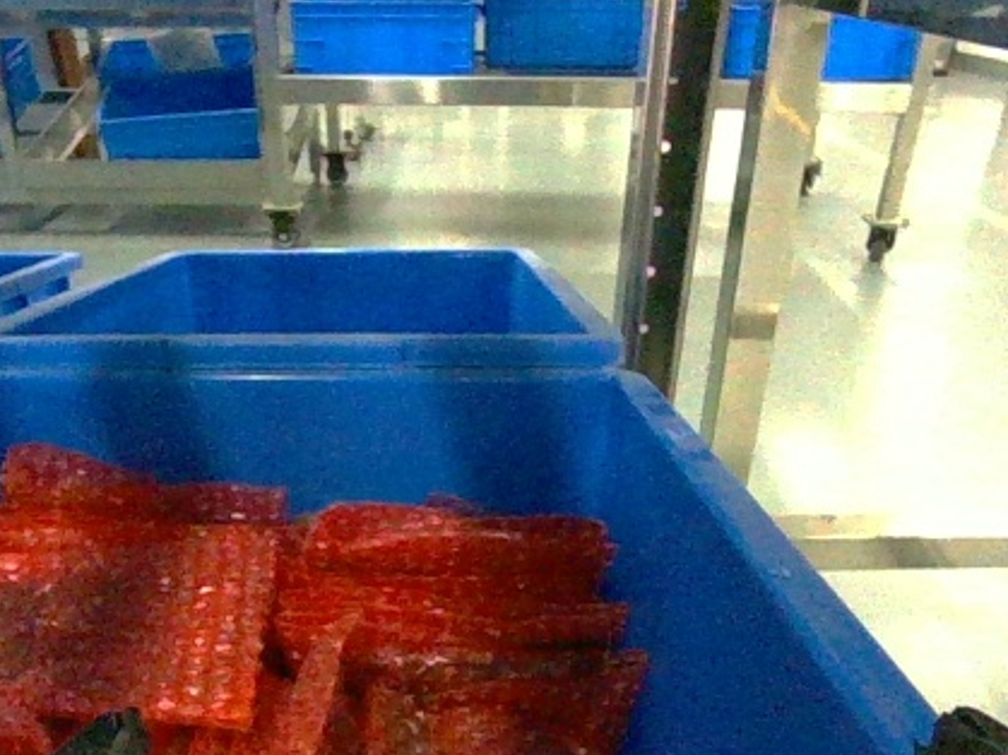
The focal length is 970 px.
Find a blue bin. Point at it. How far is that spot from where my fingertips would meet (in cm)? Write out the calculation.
Where the fingertips would meet: at (526, 741), depth: about 10.1 cm
Blue bin: at (196, 308), depth: about 92.2 cm
Forward = object depth - fingertip depth = 92.2 - 10.1 = 82.1 cm
Right of the fingertips: about -24.2 cm
Down from the fingertips: about -22.8 cm
Total distance = sqrt(forward^2 + right^2 + down^2) = sqrt(82.1^2 + (-24.2)^2 + (-22.8)^2) = 88.6 cm
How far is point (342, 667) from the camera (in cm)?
35.3
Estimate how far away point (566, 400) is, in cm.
49.4
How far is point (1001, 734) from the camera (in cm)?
9.4
